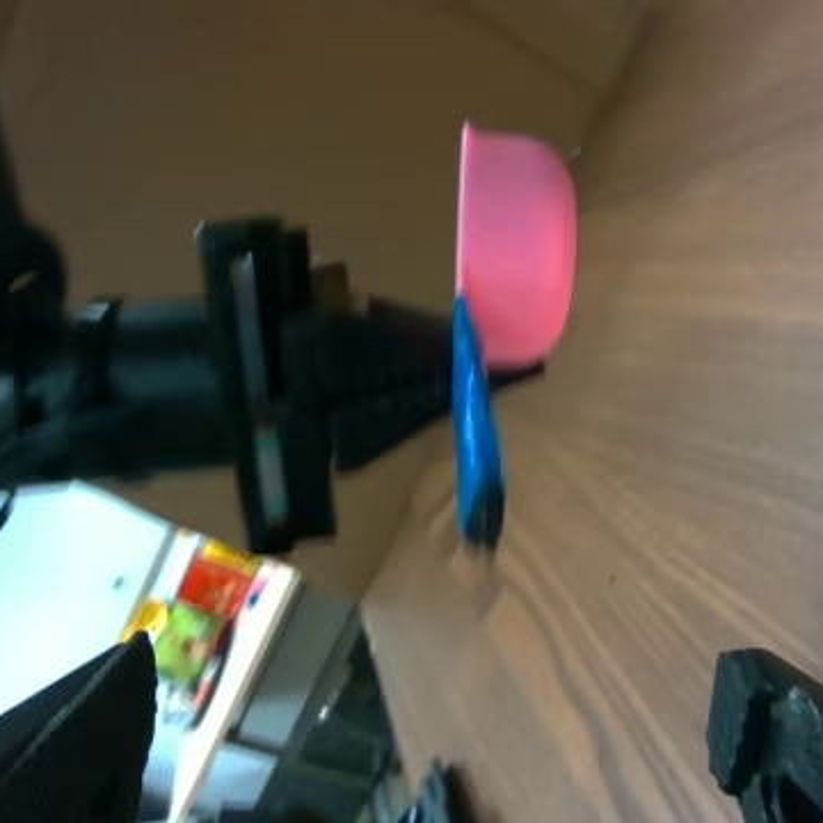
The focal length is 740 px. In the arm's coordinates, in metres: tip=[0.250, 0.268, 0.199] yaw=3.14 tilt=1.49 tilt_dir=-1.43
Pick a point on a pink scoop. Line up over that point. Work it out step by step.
Pink scoop: at (515, 186)
Going straight down, the gripper lands: right of the image
Gap right in the image ~ 0.025 m (as if seen from straight overhead; perspective puts the point's pixel left of the landing spot)
Gap up in the image ~ 0.145 m
Image right, in the arm's axes = (cos(yaw), sin(yaw)) = (cos(3.14), sin(3.14)) = (-1.000, 0.002)
Image up, in the arm's axes = (-sin(yaw), cos(yaw)) = (-0.002, -1.000)
Move = gap right * image right + gap up * image up = 0.025 * (-1.000, 0.002) + 0.145 * (-0.002, -1.000) = (-0.025, -0.145) m
New position = tip + move = (0.250, 0.268) + (-0.025, -0.145) = (0.225, 0.123) m
Length of the move = sqrt((-0.025)**2 + (-0.145)**2) = 0.147 m
Lined up already (within 0.02 m)? 0.147 >= 0.02, so no
